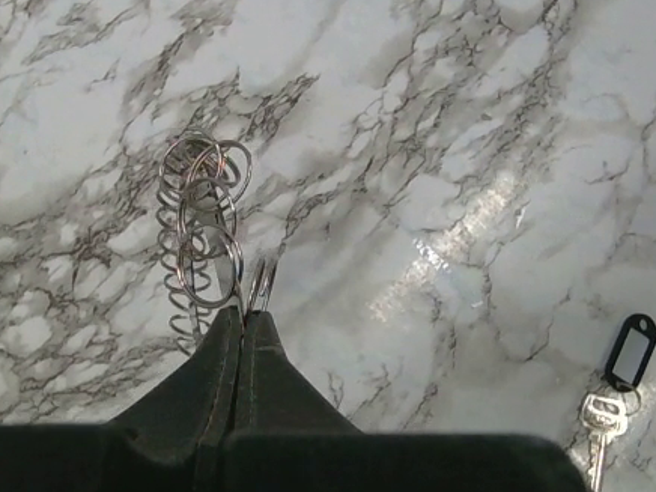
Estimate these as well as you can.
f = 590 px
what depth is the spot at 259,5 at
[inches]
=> The z-distance from the camera to the spot at 259,5 is 17 in.
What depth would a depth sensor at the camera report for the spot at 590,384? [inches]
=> Relative to the camera, the spot at 590,384 sits at a depth of 14 in.
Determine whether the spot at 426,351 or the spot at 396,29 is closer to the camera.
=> Weighing the spot at 426,351 against the spot at 396,29 for camera distance, the nearer is the spot at 426,351.
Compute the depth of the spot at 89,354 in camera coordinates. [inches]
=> Looking through the camera, the spot at 89,354 is about 14 in away.
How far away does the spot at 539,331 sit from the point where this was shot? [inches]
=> The photo places the spot at 539,331 at a depth of 14 in.
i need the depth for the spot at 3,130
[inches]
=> In camera coordinates, the spot at 3,130 has a depth of 16 in.
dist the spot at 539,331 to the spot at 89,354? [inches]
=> The spot at 89,354 lies at a distance from the spot at 539,331 of about 11 in.
